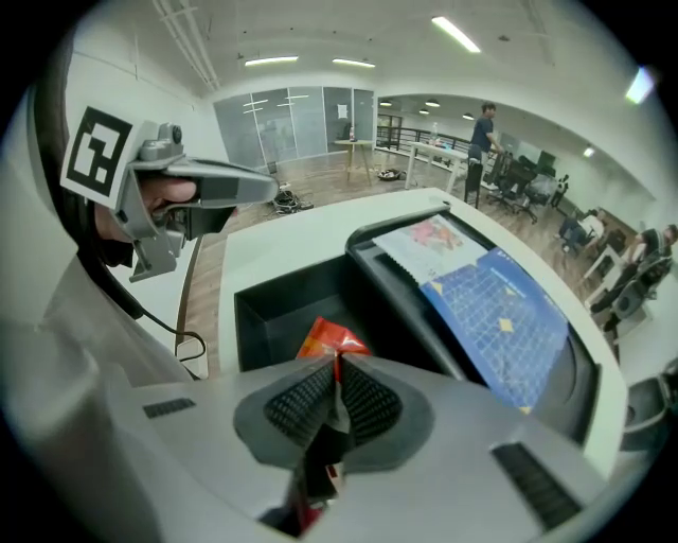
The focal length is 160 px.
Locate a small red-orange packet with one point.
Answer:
(331,342)

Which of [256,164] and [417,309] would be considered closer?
[417,309]

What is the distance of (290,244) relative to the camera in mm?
250

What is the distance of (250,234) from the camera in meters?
0.278

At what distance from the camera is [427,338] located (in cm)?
8.0

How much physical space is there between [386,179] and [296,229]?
9.853ft

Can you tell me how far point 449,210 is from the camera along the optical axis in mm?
160

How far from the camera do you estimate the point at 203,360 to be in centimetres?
75.1

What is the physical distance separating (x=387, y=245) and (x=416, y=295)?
0.042 m

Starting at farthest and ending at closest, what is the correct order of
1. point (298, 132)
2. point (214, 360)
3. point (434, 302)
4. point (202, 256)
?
point (298, 132) > point (202, 256) > point (214, 360) > point (434, 302)

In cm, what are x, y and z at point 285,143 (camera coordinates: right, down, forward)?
(-152.2, -358.6, 352.9)

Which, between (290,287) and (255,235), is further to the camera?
(255,235)

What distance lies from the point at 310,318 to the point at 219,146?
16.964 ft

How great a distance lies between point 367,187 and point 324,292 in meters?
2.697

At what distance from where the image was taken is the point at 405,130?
360.1cm

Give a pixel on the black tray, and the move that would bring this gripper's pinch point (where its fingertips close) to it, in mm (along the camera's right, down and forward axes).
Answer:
(265, 308), offset (-64, -21, 34)

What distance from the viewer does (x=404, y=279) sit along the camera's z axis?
107mm

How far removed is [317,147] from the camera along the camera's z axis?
3.924 metres

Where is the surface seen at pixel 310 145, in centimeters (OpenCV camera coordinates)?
(-86.5, -369.8, 382.4)
